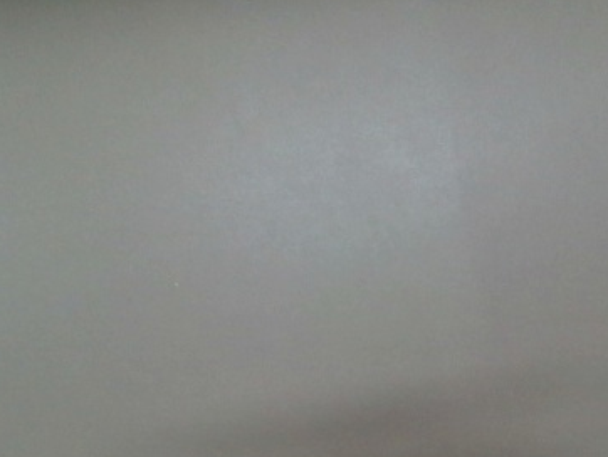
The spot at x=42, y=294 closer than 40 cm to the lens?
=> Nope.
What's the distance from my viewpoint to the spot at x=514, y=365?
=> Approx. 57.7 cm.
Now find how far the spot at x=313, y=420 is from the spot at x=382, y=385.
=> Approx. 7.2 cm.
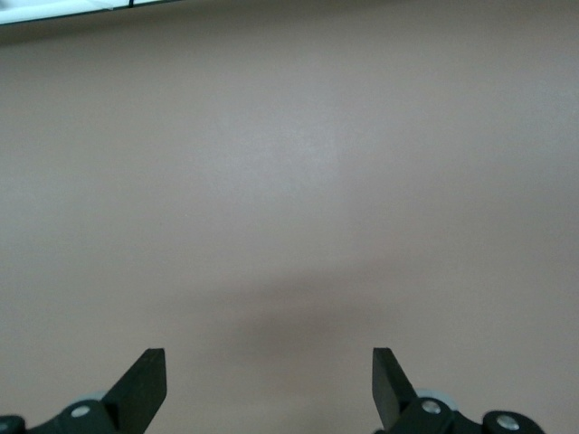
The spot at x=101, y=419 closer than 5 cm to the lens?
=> Nope.
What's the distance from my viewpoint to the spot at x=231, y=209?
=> Approx. 59.8 cm.
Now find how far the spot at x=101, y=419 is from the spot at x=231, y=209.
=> Approx. 50.7 cm.
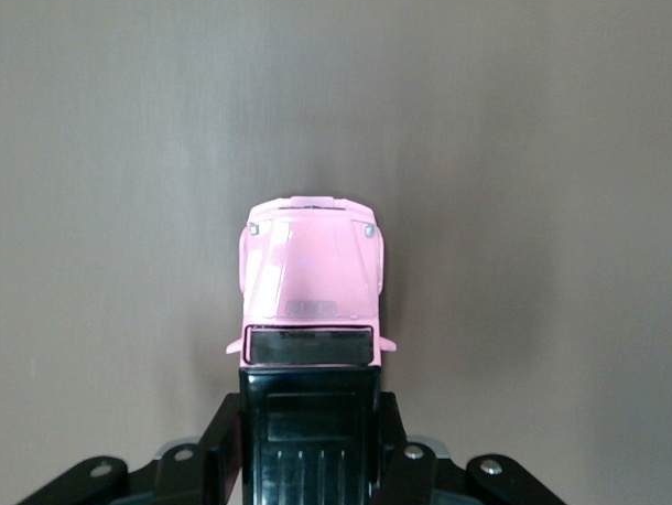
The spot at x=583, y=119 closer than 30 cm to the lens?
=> Yep.
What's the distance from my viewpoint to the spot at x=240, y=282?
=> Approx. 15.5 cm.
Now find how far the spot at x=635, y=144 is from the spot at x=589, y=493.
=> Approx. 15.1 cm.
